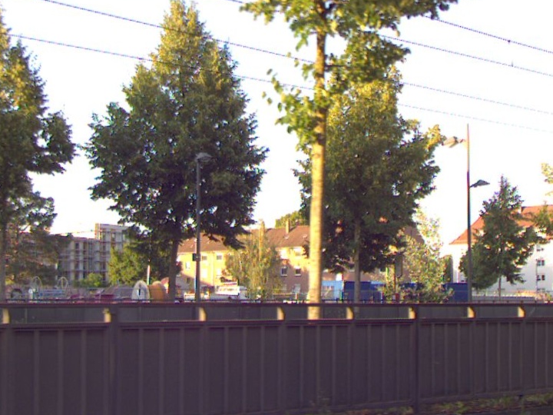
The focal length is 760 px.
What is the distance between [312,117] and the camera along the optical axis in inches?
273

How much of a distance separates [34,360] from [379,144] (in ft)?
55.6

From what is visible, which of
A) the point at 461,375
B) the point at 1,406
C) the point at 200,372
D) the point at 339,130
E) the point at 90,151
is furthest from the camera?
the point at 90,151

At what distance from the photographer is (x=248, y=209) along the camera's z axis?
30520 millimetres

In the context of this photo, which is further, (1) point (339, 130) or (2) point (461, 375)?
(1) point (339, 130)

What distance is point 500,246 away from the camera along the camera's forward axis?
44.0 metres

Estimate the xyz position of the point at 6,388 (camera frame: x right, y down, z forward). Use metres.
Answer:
(-1.75, 1.12, 4.70)

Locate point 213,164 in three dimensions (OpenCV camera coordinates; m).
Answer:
(-2.54, -1.62, 29.76)

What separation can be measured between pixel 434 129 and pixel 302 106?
1437 cm

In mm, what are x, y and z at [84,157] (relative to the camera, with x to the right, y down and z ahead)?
(-7948, -1955, 30992)

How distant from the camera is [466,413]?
6925mm

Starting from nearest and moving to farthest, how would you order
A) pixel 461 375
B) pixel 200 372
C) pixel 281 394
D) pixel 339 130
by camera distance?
pixel 200 372 < pixel 281 394 < pixel 461 375 < pixel 339 130

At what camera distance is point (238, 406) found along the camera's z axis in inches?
223

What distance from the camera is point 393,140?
2183 cm

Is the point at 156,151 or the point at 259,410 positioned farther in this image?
the point at 156,151

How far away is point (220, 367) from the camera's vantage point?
221 inches

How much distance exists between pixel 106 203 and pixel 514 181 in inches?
934

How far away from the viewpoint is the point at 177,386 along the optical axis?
5384 mm

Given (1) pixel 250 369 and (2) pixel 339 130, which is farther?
(2) pixel 339 130

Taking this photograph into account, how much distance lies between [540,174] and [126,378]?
26012 mm

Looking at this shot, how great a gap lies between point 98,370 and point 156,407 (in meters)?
0.53

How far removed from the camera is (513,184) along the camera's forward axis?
43134 mm

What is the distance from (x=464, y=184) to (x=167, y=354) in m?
21.1
